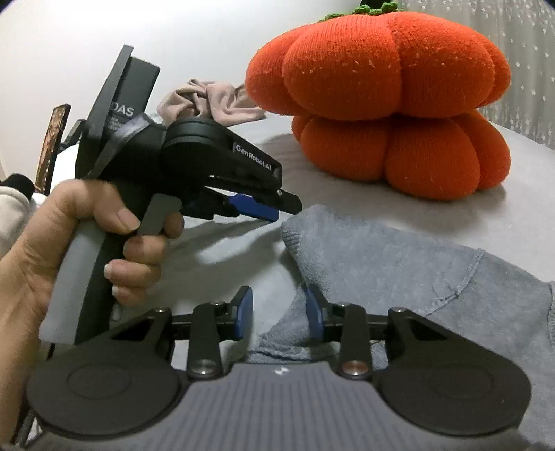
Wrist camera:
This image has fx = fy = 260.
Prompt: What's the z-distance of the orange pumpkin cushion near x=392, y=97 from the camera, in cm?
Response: It's about 18.9 cm away.

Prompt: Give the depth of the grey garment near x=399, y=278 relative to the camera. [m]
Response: 0.172 m.

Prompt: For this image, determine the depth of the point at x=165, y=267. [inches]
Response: I'd estimate 8.4 in.

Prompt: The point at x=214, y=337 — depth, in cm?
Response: Roughly 7.2 cm.

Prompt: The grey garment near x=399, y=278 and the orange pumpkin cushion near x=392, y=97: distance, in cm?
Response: Around 15.2 cm.

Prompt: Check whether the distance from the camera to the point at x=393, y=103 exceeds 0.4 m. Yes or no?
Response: no

